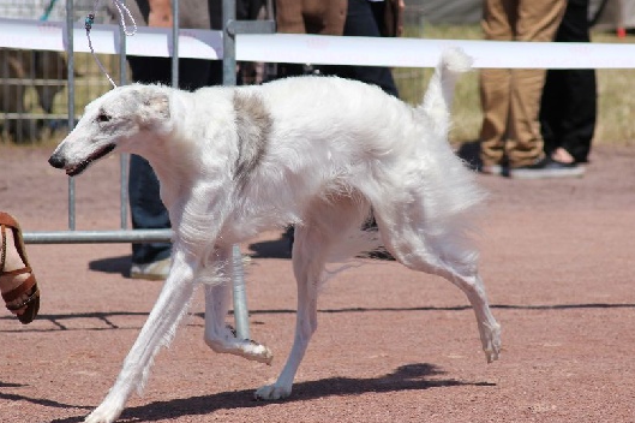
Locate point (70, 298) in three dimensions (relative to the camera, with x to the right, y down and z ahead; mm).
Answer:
(-1273, 448, 13695)

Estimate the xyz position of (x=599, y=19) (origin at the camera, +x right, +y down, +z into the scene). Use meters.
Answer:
(3.69, -2.50, 34.80)

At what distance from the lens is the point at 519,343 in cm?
1166

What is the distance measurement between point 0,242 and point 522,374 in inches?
84.5

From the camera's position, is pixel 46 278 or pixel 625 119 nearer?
pixel 46 278

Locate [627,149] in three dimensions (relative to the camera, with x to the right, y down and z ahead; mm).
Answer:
(2947, -588, 25303)

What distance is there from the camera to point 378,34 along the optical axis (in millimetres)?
15797

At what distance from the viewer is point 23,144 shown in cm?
2422

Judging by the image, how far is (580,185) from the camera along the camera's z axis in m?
21.9

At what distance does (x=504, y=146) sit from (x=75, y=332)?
11005mm

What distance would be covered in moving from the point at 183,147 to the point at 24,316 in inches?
56.4

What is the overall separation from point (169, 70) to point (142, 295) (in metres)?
1.20

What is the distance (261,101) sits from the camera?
9.38 m

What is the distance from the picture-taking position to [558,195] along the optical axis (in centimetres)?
2106

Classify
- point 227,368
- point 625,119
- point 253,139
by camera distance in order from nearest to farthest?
point 253,139 < point 227,368 < point 625,119

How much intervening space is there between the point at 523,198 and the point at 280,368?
10073mm

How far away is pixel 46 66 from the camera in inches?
956

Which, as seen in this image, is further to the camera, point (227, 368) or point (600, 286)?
point (600, 286)

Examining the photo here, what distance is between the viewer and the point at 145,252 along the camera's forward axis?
1480 cm

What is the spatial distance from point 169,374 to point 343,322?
224 cm

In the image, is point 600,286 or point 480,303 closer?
point 480,303

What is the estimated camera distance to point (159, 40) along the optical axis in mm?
12818

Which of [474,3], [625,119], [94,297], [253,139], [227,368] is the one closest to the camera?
[253,139]
